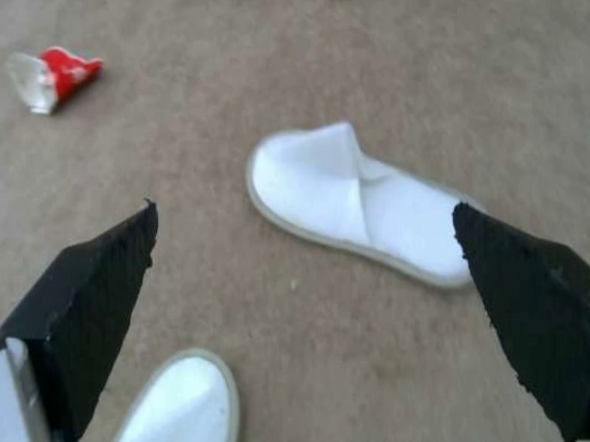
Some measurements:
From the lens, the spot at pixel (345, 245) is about 39 centimeters away.
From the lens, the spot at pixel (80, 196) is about 51 centimeters away.
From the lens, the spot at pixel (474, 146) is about 42 centimeters away.
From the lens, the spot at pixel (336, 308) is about 37 centimeters away.
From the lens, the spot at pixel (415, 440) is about 31 centimeters away.
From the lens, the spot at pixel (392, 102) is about 47 centimeters away.
